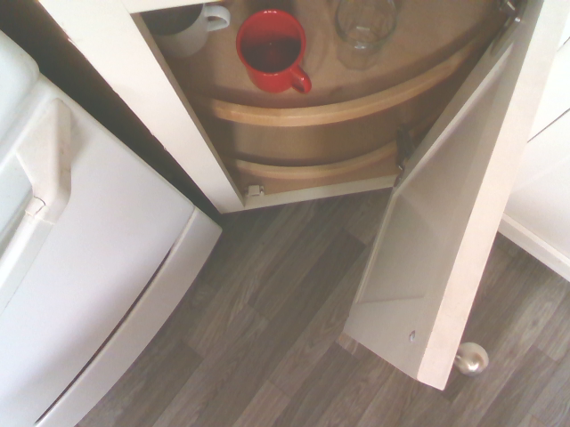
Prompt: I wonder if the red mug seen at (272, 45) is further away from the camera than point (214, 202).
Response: Nope

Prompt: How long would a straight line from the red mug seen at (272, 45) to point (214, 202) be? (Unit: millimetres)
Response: 336

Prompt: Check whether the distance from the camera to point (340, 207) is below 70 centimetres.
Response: Nope

